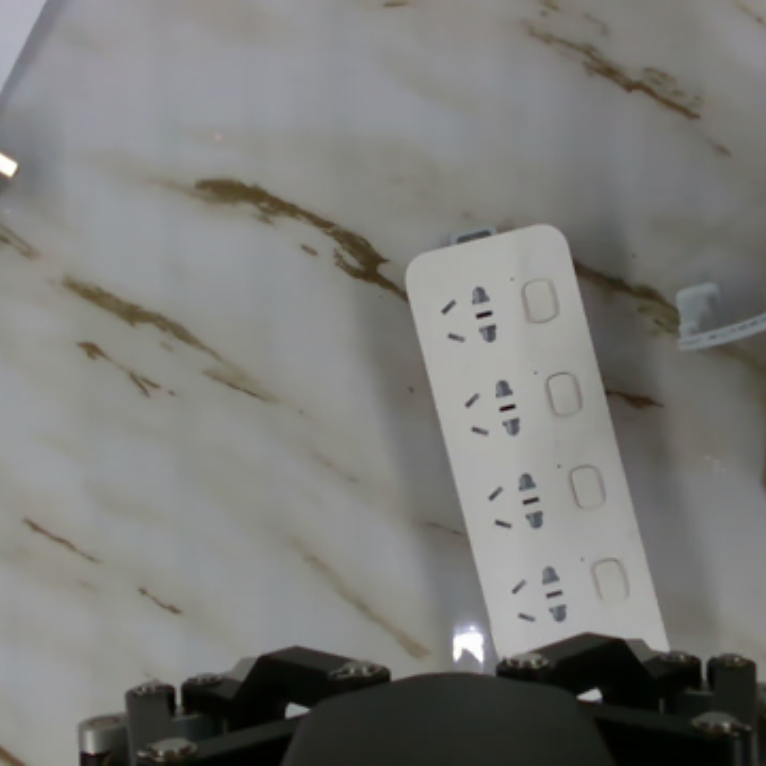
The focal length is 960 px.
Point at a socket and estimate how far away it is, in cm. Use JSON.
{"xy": [518, 390], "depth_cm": 42.5}
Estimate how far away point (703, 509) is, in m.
0.457
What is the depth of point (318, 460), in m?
0.453
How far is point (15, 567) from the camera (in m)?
0.452
